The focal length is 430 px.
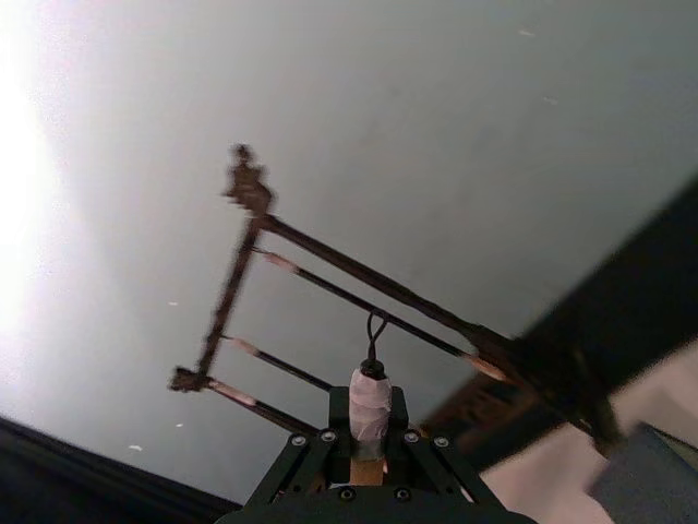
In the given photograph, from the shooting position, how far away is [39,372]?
86.5 centimetres

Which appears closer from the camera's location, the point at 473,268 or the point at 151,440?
the point at 473,268

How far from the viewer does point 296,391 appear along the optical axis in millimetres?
728

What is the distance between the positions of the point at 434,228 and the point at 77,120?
0.434 meters

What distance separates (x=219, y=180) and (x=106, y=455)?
878 millimetres

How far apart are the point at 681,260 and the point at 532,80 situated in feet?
0.662

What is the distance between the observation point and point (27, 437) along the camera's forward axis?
1.012m

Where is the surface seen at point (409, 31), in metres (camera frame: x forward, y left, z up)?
(0.378, -0.056, 0.205)

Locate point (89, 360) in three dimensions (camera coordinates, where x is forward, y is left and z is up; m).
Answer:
(0.800, 0.482, -0.185)

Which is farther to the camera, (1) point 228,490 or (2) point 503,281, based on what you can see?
(1) point 228,490

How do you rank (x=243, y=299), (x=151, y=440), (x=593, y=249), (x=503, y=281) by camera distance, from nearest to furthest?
(x=593, y=249) → (x=503, y=281) → (x=243, y=299) → (x=151, y=440)

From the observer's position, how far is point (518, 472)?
42.7 centimetres

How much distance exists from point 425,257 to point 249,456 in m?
0.634

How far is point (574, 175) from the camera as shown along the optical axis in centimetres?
42.3

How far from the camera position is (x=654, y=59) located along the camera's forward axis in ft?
1.163

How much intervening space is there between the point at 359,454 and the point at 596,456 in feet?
0.987

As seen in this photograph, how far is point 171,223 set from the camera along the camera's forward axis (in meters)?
0.563

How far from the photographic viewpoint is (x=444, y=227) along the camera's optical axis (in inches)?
19.17

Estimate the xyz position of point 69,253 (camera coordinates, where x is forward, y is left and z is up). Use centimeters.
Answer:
(63.8, 41.5, 1.3)

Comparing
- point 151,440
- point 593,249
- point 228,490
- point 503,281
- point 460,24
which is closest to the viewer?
point 460,24

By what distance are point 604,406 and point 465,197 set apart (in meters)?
0.235

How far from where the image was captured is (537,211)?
45.3 cm
